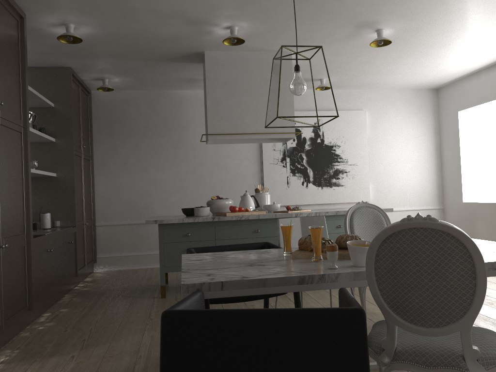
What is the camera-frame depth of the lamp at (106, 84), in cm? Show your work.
Opposite edges: (96, 89), (114, 89)
Real size parallel to the image plane ≈ 20.8 cm
Apparent size = 114 - 96 = 18 px
Focal length ≈ 430 px
Depth = focal length * real size / apparent size = 430 * 20.8 / 18 = 496.9 cm
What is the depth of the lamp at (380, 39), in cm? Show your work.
Opposite edges: (370, 43), (391, 42)
Real size parallel to the image plane ≈ 19.2 cm
Apparent size = sqrt((391 - 370)^2 + (43 - 42)^2) = 21 px
Depth = focal length * real size / apparent size = 430 * 19.2 / 21 = 393.1 cm
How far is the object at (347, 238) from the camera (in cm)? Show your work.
Opposite edges: (338, 248), (359, 235)
Real size parallel to the image plane ≈ 12.6 cm
Apparent size = sqrt((359 - 338)^2 + (248 - 235)^2) = 25 px
Depth = focal length * real size / apparent size = 430 * 12.6 / 25 = 216.7 cm
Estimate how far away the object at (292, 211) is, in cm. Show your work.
Opposite edges: (273, 211), (310, 210)
Real size parallel to the image plane ≈ 37.9 cm
Apparent size = sqrt((310 - 273)^2 + (211 - 210)^2) = 37 px
Depth = focal length * real size / apparent size = 430 * 37.9 / 37 = 440.5 cm
